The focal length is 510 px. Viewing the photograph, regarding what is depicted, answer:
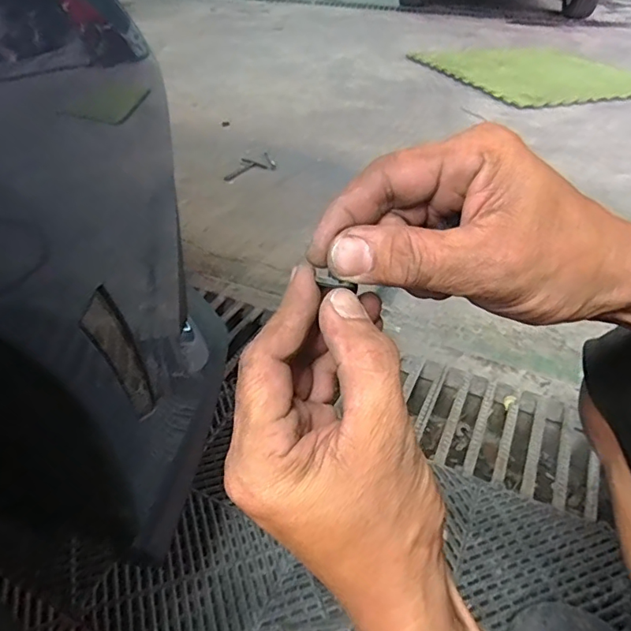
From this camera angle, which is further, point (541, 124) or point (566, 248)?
point (541, 124)

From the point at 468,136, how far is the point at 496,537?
636 millimetres

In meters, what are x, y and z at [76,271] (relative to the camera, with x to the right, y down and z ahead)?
(-0.238, -0.044, 0.511)

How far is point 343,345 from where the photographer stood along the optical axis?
198 mm

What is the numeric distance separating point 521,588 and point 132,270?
0.61 meters

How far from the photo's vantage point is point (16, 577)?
0.62 m

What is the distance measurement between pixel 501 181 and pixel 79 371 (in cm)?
42.3

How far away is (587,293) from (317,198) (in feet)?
4.30

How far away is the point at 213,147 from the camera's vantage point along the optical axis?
1746 mm

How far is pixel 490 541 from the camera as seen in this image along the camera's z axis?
27.14 inches

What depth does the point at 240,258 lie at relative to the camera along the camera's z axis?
122.1 cm

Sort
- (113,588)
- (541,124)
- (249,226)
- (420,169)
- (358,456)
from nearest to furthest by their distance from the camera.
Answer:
(358,456)
(420,169)
(113,588)
(249,226)
(541,124)

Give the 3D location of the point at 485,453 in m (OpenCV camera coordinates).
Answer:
(0.325, 0.263, 0.983)

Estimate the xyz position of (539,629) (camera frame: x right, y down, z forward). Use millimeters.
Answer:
(245, 344, 562)

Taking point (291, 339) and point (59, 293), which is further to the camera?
point (59, 293)

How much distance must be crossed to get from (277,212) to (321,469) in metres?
1.24

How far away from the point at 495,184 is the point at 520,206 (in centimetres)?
1.3

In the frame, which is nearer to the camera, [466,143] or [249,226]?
[466,143]

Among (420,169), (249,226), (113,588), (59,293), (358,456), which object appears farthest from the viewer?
(249,226)

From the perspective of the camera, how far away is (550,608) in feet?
1.92

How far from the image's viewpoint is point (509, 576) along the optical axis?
657 millimetres

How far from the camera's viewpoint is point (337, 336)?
19.9cm

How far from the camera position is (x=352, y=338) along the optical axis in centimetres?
19.8
